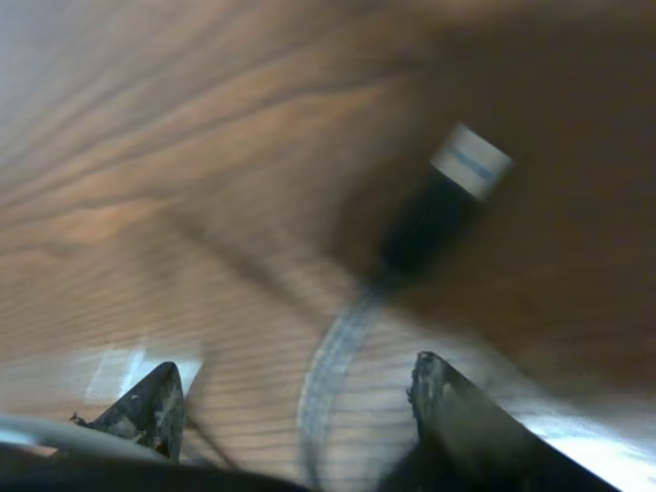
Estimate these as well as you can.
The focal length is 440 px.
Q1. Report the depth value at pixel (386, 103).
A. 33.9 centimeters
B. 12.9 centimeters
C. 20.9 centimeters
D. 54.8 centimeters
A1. B. 12.9 centimeters

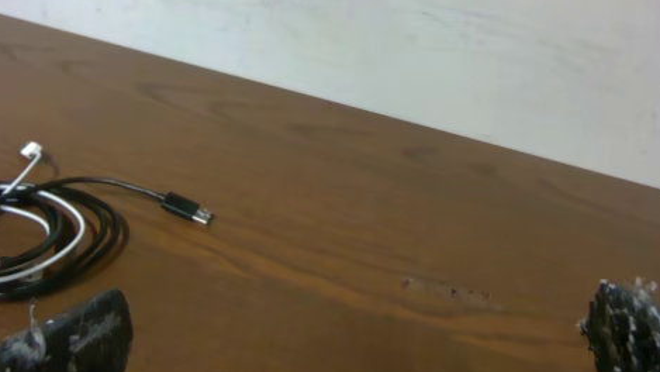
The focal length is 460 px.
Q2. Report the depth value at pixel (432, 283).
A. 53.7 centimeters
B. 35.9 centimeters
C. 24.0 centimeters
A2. B. 35.9 centimeters

